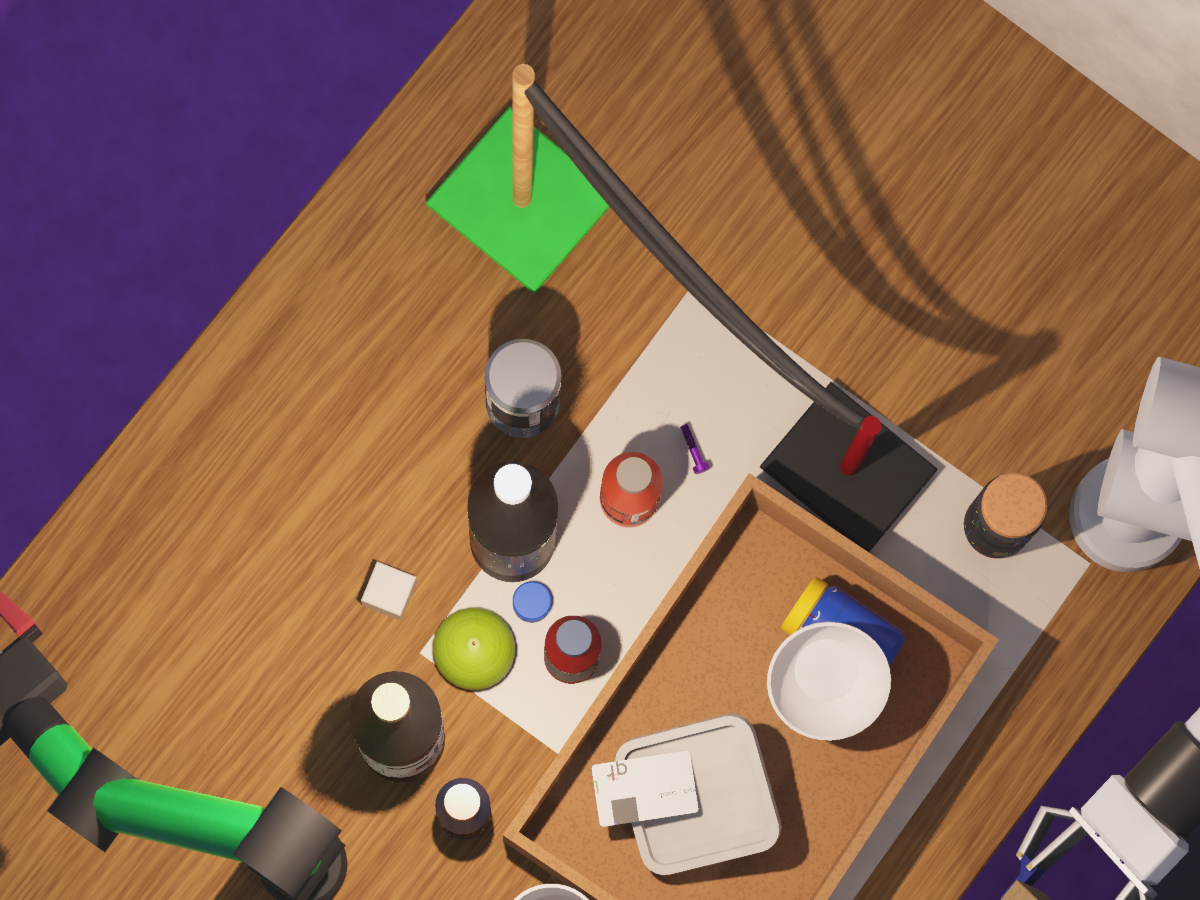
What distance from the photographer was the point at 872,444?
3.158 metres

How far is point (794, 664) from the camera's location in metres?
3.077

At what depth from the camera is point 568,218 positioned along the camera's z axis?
3188mm

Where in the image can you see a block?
(389, 591)

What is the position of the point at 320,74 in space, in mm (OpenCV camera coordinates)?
(-330, -443, 4190)

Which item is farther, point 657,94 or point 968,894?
point 968,894

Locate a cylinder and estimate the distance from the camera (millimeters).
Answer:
[531,602], 3119 millimeters

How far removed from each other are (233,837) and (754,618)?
0.601 metres

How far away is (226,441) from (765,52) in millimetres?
605

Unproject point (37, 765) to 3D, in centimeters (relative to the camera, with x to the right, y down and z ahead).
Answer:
(-45.8, 25.7, 288.9)

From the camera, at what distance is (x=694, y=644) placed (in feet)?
10.282

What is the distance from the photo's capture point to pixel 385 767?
2982mm

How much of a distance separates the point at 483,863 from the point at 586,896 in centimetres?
9.6

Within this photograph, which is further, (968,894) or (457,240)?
(968,894)

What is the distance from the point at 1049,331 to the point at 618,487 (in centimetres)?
43.7

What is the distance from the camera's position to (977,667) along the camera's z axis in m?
3.064

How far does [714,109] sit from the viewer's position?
3.225m

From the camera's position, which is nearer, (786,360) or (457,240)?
(786,360)

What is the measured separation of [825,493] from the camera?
3149mm
